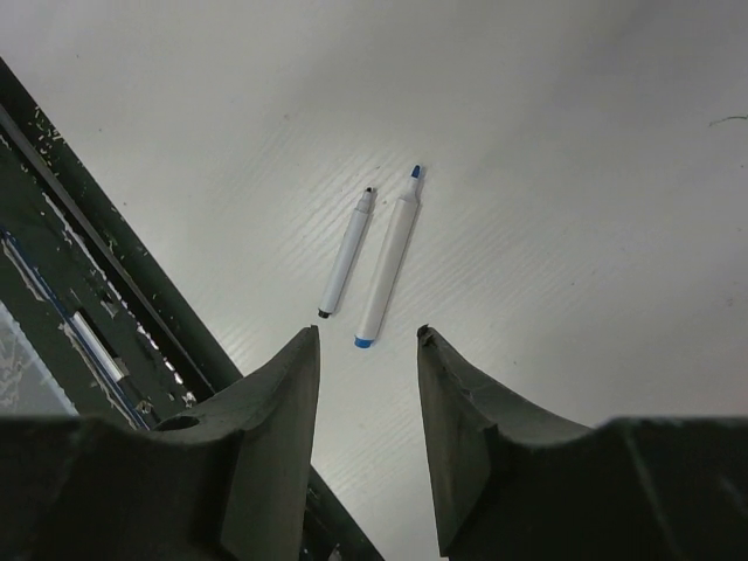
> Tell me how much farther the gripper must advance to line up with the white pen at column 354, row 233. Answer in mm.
112 mm
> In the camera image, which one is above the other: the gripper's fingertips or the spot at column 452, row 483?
the gripper's fingertips
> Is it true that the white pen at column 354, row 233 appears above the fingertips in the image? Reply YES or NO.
YES
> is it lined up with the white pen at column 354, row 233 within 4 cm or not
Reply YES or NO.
NO
